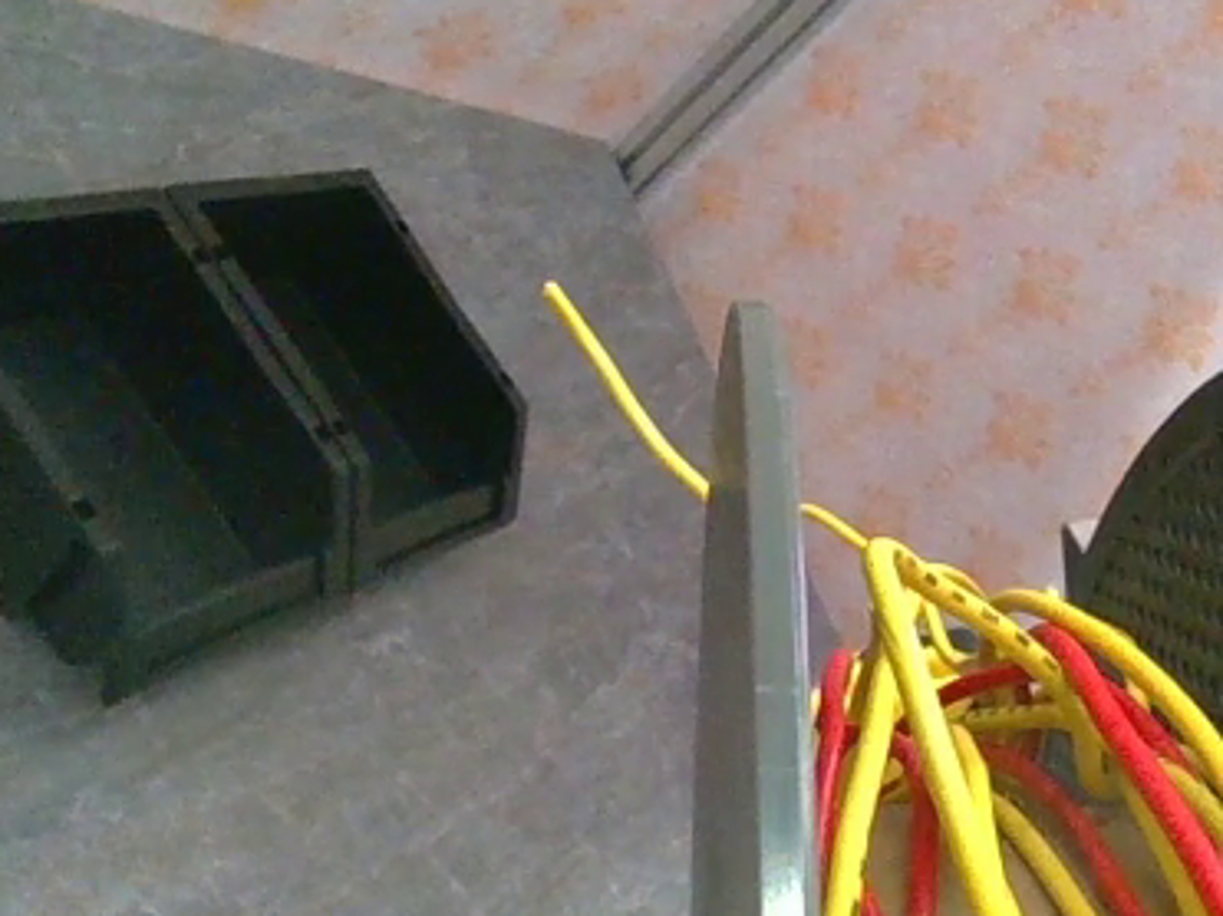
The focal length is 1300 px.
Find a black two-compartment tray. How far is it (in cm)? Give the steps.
Pixel: (196, 403)
Opposite edges: (96, 196), (282, 607)
Apparent span = √((282 − 96)² + (607 − 196)²) = 451 px
True span ≈ 17.7 cm
Distance from the camera = focal length × true span / apparent span = 1300 × 17.7 / 451 = 51.0 cm
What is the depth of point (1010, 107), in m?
0.842
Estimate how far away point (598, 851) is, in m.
0.654
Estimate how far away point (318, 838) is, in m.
0.546
